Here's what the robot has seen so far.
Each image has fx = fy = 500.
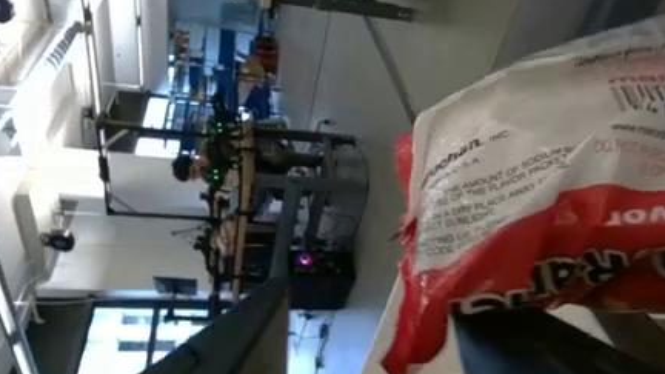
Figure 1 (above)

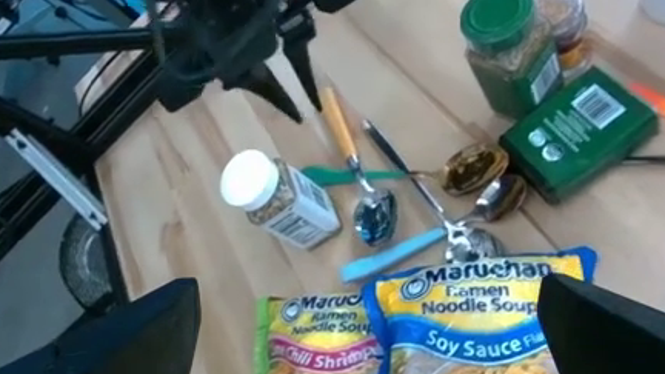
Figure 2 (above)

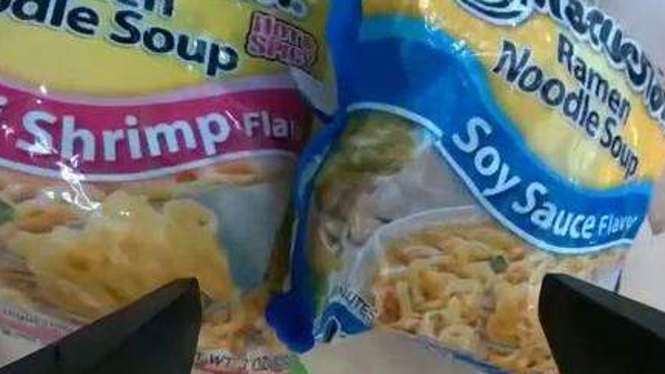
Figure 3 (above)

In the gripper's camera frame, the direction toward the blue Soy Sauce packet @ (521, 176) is up.
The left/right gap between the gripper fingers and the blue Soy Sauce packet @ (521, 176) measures 3 centimeters right.
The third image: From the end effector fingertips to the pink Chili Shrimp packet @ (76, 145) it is 7 centimeters.
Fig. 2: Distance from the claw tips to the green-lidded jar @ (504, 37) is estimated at 24 centimeters.
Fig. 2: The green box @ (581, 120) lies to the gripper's right.
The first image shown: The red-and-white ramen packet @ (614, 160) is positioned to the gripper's right.
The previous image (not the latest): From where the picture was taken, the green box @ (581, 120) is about 33 centimeters away.
